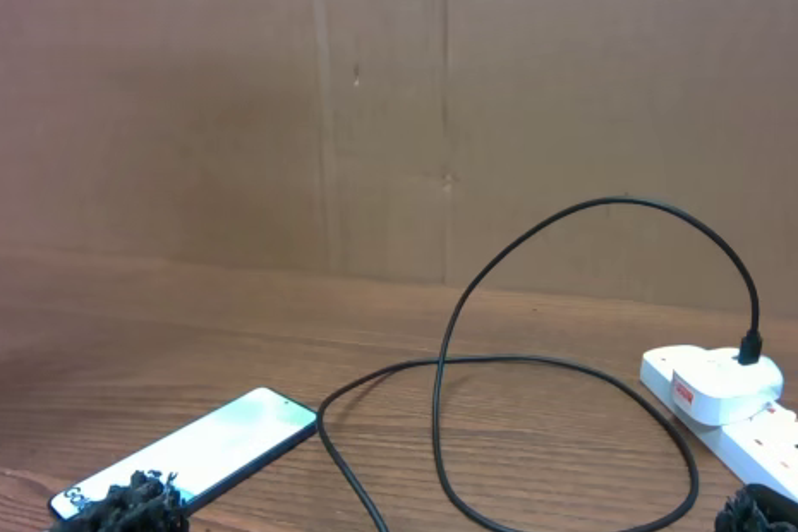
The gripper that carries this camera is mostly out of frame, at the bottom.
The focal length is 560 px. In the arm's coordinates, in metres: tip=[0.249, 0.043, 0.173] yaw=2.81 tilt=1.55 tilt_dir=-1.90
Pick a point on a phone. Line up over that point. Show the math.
Phone: pixel (253, 429)
Spot straight below the gripper: below the picture
Gap right in the picture ~ -0.152 m
Gap up in the picture ~ 0.247 m
Picture right, in the arm's axes = (cos(yaw), sin(yaw)) = (cos(2.81), sin(2.81)) = (-0.946, 0.326)
Picture up, in the arm's axes = (-sin(yaw), cos(yaw)) = (-0.326, -0.946)
Move = gap right * picture right + gap up * picture up = -0.152 * (-0.946, 0.326) + 0.247 * (-0.326, -0.946) = (0.063, -0.283) m
Target = tip + move = (0.249, 0.043) + (0.063, -0.283) = (0.312, -0.240) m
Distance to move = sqrt(0.063**2 + (-0.283)**2) = 0.290 m
Lined up before moving (within 0.02 m)? 0.290 >= 0.02, so no
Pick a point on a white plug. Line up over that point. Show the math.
White plug: pixel (718, 393)
Spot straight below the gripper: below the picture
Gap right in the picture ~ 0.166 m
Gap up in the picture ~ 0.236 m
Picture right, in the arm's axes = (cos(yaw), sin(yaw)) = (cos(2.81), sin(2.81)) = (-0.946, 0.326)
Picture up, in the arm's axes = (-sin(yaw), cos(yaw)) = (-0.326, -0.946)
Move = gap right * picture right + gap up * picture up = 0.166 * (-0.946, 0.326) + 0.236 * (-0.326, -0.946) = (-0.234, -0.169) m
Target = tip + move = (0.249, 0.043) + (-0.234, -0.169) = (0.015, -0.126) m
Distance to move = sqrt((-0.234)**2 + (-0.169)**2) = 0.289 m
Lined up before moving (within 0.02 m)? 0.289 >= 0.02, so no
